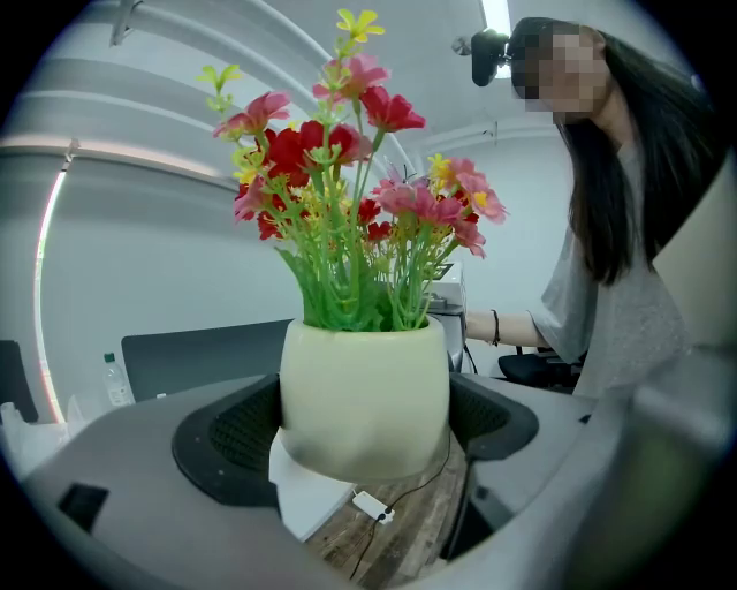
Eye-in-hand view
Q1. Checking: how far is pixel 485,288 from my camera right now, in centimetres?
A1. 146.0 cm

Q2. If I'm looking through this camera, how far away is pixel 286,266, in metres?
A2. 0.970 m

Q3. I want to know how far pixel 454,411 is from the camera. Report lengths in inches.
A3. 3.0 in

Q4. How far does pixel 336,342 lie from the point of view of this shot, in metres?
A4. 0.063 m

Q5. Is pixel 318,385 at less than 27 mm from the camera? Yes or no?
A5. no

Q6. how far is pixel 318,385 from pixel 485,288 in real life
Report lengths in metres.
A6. 1.790 m

